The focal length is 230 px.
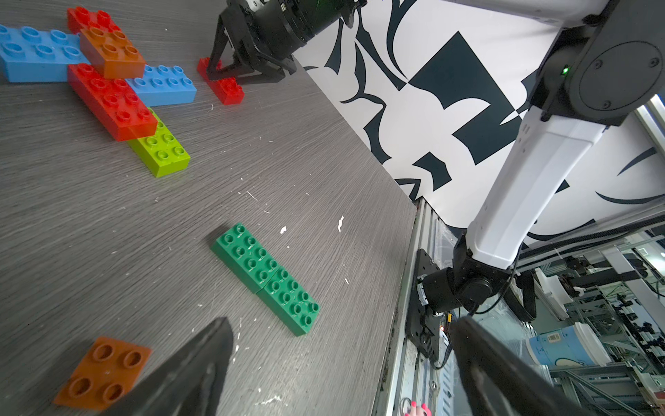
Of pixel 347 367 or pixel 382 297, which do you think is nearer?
pixel 347 367

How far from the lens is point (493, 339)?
0.07 meters

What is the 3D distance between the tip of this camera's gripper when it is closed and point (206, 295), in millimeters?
172

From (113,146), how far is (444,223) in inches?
29.15

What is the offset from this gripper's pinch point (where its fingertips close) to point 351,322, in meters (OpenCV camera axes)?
(0.016, 0.102, 0.213)

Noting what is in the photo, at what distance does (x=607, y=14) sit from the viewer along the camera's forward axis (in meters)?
0.19

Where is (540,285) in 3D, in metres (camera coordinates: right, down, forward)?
(0.948, 0.380, 1.091)

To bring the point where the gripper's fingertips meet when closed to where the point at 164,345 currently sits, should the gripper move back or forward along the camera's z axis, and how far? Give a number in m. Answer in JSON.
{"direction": "forward", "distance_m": 0.083}

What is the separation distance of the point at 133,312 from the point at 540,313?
3.939 feet

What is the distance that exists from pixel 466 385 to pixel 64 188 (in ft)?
0.95

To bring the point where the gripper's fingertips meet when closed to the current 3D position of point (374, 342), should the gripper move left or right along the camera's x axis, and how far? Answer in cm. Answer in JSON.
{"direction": "right", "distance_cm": 4.9}

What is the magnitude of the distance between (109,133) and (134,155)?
28 millimetres

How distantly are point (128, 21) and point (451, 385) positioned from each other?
2.234ft

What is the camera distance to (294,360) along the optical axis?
0.779ft

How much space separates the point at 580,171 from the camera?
21.27 inches

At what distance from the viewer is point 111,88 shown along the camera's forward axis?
20.8 centimetres

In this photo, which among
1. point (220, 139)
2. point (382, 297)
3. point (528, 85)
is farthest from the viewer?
point (528, 85)

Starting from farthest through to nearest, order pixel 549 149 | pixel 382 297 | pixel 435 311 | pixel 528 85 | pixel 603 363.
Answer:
pixel 603 363 → pixel 528 85 → pixel 435 311 → pixel 382 297 → pixel 549 149

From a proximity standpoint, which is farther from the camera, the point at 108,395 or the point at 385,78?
the point at 385,78

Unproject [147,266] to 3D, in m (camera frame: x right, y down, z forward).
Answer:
(-0.161, 0.053, 0.195)

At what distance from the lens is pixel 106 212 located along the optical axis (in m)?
0.19

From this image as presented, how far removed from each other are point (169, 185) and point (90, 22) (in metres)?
0.16

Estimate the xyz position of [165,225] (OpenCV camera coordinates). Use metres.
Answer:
(-0.164, 0.023, 0.218)

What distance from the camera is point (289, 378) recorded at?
0.23 m

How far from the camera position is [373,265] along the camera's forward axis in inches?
15.71

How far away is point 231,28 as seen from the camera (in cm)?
26.7

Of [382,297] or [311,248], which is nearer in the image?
[311,248]
